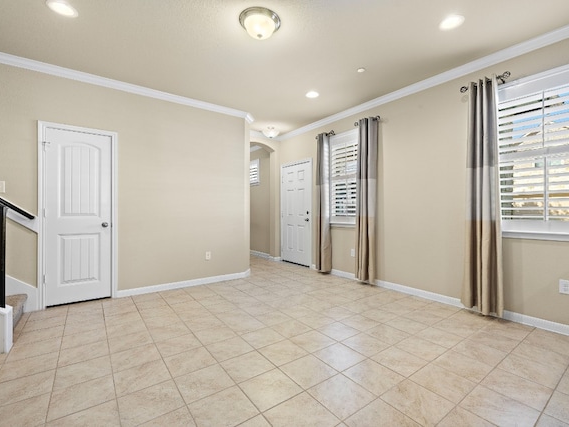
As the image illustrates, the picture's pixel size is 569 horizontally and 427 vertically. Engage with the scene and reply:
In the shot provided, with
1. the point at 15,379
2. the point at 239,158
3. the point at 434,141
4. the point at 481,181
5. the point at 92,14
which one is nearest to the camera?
the point at 15,379

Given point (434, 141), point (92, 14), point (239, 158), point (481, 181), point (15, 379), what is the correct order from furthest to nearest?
point (239, 158) > point (434, 141) > point (481, 181) > point (92, 14) > point (15, 379)

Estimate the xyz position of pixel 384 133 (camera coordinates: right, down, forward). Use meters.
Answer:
(1.45, -1.15, 4.10)

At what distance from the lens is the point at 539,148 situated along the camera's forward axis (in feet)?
8.70

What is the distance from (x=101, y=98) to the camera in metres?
3.66

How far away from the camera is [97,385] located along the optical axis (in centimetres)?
190

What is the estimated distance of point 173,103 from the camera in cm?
415

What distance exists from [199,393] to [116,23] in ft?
9.78

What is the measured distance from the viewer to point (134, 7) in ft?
7.68

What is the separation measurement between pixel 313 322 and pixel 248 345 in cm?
75

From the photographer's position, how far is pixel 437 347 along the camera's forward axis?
91.1 inches

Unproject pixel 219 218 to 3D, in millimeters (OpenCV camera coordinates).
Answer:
(-1009, 79, 4582)

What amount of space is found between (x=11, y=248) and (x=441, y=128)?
5009 millimetres

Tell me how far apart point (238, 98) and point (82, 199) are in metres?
2.38

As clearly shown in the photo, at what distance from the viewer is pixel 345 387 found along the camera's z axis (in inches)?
71.6

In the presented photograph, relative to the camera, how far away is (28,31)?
2687 millimetres

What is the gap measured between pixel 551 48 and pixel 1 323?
525 centimetres

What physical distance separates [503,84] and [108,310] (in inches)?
192

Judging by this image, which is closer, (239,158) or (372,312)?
(372,312)

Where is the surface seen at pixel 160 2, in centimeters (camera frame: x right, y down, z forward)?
(-96, -164, 228)

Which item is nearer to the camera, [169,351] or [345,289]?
[169,351]

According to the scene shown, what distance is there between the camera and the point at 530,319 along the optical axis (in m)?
2.69

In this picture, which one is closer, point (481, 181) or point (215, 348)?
point (215, 348)
